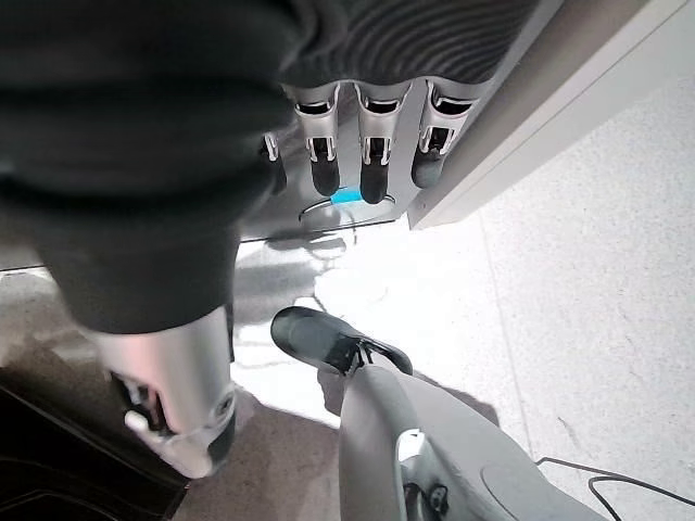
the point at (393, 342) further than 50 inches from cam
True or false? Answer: false
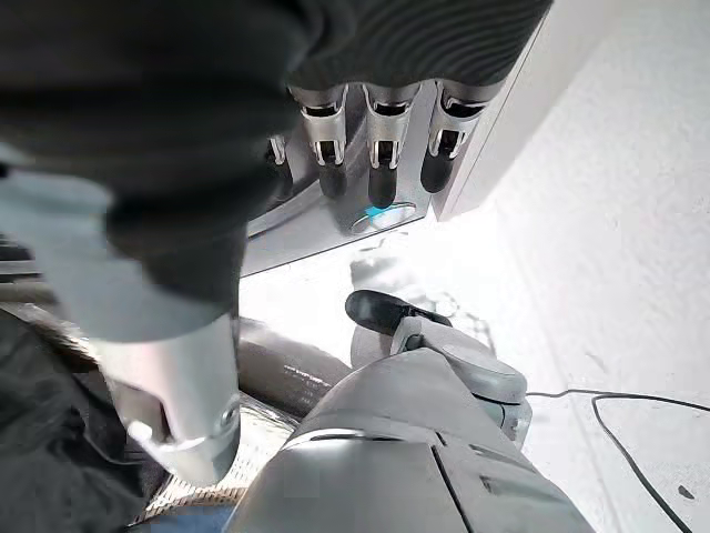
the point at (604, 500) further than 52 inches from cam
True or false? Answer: false
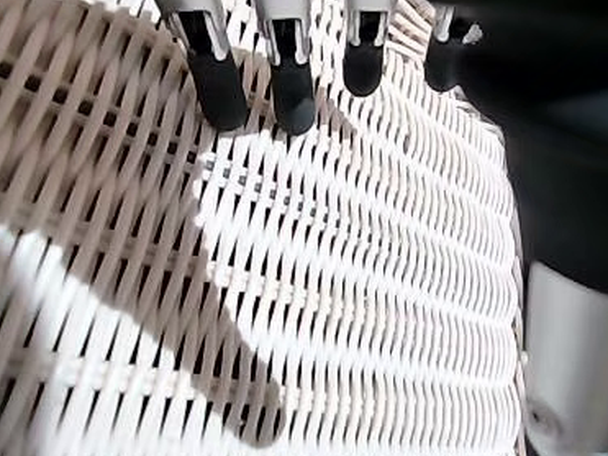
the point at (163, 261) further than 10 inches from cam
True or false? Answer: false
